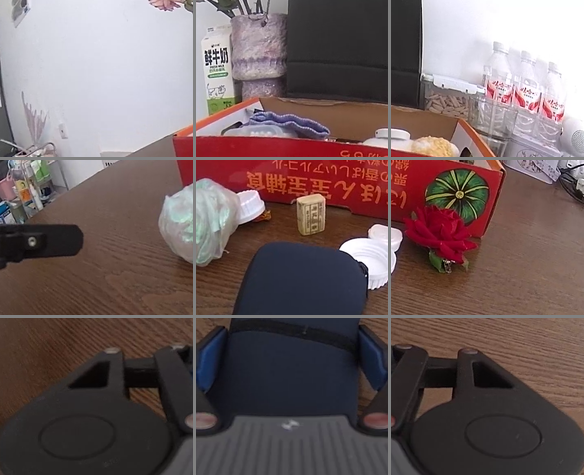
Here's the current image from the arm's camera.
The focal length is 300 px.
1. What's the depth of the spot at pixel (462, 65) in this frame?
47.9 centimetres
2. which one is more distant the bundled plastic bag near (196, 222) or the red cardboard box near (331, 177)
the red cardboard box
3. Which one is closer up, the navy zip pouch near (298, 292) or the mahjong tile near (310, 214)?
the navy zip pouch
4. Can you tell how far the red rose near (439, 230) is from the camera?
21.3 centimetres
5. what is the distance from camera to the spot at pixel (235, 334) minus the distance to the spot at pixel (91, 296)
-8.4 centimetres
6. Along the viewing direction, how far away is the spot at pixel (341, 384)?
11.0 centimetres
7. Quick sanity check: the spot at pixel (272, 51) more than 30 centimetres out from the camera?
yep
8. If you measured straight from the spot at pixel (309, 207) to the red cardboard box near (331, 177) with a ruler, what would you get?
4.3 centimetres
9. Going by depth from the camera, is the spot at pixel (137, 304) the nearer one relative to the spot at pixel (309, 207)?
yep
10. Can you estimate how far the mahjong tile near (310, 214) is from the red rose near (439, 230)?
10.6 centimetres
